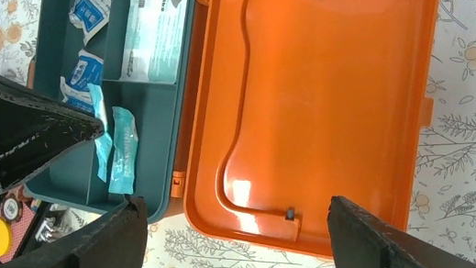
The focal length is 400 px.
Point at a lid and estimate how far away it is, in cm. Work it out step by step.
Position in the image: (317, 45)
Edge pixels: (200, 81), (431, 110)
Apparent size = √((431 − 200)² + (110 − 81)²) = 233 px
True size ≈ 16.2 cm
Distance = focal length × true size ÷ apparent size = 400 × 16.2 ÷ 233 = 27.8 cm
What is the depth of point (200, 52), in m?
0.301
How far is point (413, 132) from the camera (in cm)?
26.6
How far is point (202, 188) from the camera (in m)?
0.304
